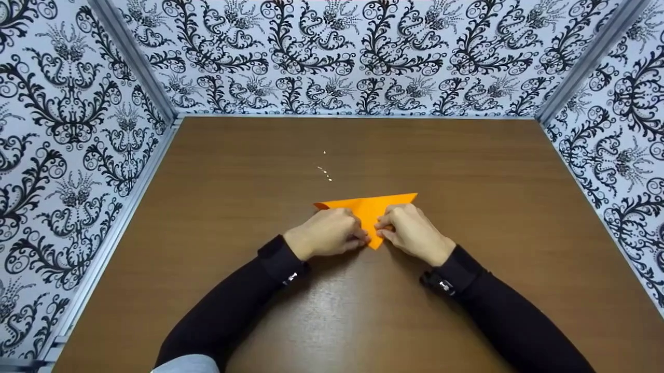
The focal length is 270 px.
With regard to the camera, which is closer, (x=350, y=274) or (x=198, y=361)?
(x=198, y=361)

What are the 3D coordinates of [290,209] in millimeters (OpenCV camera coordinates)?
(-97, 63, 663)

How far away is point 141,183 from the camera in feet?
2.467

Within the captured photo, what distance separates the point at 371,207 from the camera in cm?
64.1

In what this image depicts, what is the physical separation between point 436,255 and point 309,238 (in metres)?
0.223

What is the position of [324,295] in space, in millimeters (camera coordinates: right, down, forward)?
(-12, 218, 529)

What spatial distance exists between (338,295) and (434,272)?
0.616 feet

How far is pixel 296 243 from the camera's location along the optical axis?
1.551 ft

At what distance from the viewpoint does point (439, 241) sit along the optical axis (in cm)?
48.7

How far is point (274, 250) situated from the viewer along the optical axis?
18.43 inches

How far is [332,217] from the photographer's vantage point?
0.513 m

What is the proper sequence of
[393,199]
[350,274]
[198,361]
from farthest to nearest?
[393,199] → [350,274] → [198,361]

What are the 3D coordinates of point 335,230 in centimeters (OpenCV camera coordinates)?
(1.0, 8.4, 49.7)

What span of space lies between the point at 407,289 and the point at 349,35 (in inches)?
23.78

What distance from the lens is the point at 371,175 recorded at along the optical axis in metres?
0.710

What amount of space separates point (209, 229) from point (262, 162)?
0.217 meters

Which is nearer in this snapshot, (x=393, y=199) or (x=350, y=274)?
(x=350, y=274)

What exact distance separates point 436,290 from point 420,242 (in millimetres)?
109

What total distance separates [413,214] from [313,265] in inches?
8.76

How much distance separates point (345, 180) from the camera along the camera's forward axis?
702 millimetres

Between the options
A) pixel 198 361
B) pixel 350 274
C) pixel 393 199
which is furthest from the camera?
pixel 393 199

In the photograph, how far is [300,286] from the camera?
531 millimetres
